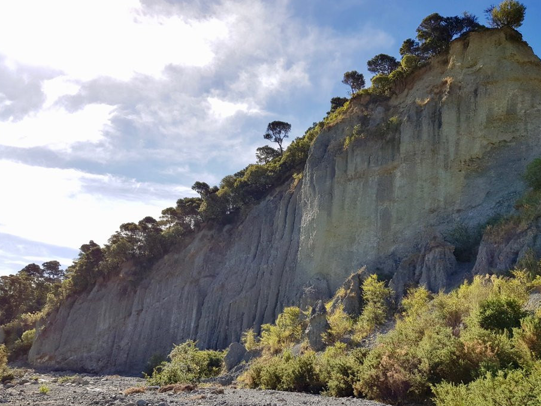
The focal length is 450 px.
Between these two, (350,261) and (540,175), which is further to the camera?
(350,261)

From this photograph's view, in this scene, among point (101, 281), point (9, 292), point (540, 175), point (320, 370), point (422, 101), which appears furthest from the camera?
point (9, 292)

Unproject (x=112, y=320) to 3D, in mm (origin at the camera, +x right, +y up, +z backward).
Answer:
(-16700, -12409, -46710)

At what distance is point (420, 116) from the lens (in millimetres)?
28603

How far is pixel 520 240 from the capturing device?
796 inches

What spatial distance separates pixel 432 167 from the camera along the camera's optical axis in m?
27.2

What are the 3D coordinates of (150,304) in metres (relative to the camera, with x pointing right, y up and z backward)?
(-12.28, -10.40, -45.19)

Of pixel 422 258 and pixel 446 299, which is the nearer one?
pixel 446 299

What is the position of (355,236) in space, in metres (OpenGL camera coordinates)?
(5.70, -2.26, -29.85)

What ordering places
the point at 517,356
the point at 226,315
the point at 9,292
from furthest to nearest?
the point at 9,292, the point at 226,315, the point at 517,356

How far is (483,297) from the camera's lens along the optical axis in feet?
54.5

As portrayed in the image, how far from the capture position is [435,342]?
13.8m

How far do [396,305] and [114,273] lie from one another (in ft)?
123

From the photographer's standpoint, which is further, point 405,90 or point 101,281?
point 101,281

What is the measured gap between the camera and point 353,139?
3223 cm

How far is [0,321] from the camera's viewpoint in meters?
61.7

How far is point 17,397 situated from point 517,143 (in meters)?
28.8

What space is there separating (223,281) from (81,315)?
19862 mm

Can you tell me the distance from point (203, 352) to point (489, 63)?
24695mm

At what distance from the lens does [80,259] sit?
54133 mm

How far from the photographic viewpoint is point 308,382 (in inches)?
698

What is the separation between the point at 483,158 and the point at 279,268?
17.1 m

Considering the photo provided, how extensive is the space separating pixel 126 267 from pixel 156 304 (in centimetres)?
770
